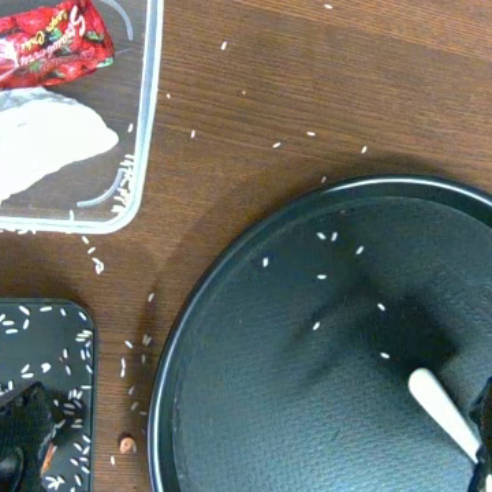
With respect to the fingers, the red wrapper at (41,47) is located on the left.
The along-axis distance from the fingertips to the red wrapper at (41,47) works out to 0.240 meters.
In my own camera frame, to point at the red wrapper at (41,47) I have to go up.
